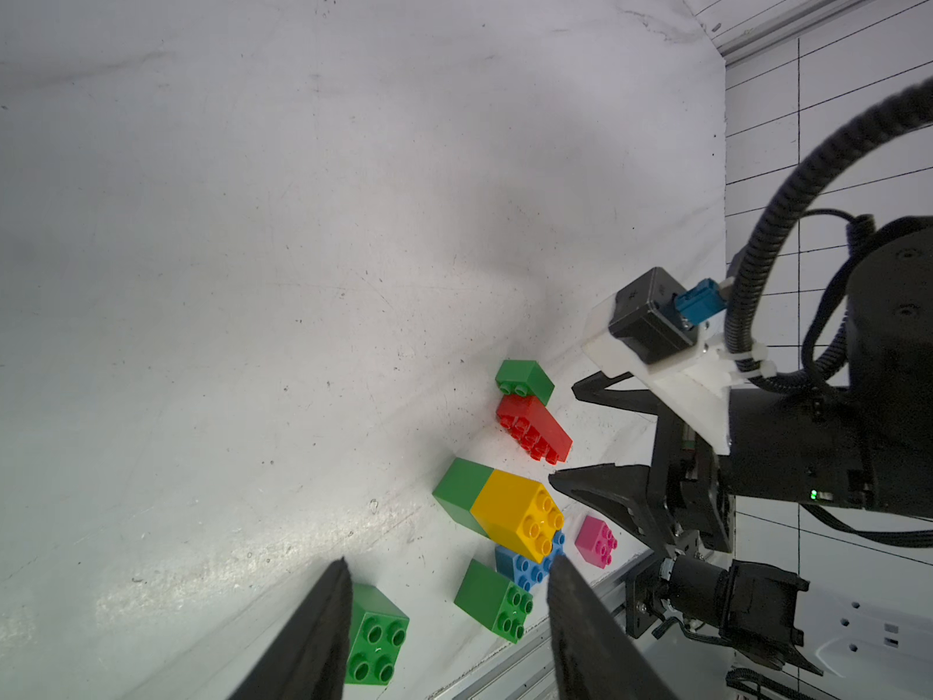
Q1. Tell the distance of the fingers tips to the yellow cube @ (517, 514). No need to be exact.
A1. ~6 inches

Q2. What is the remaining forward travel for the fingers to reach the small green studded cube @ (377, 633)? No need to be exact.
A2. ~2 inches

Q3. How far does the arm still need to advance before the fingertips are even with the attached green cube @ (521, 377)? No need to be exact.
A3. ~8 inches

Q4. On which side, left or right, of the fingers is the attached green cube @ (521, 377)?
A4. right

Q5. How far left or right should I steer the arm to line up with the small green studded cube @ (377, 633)? No need to be exact.
A5. left: 1 inch

Q6. Based on the wrist camera, what up or down move of the end effector aligns it with the small green studded cube @ (377, 633)? No need to be exact.
A6. down: 5 inches

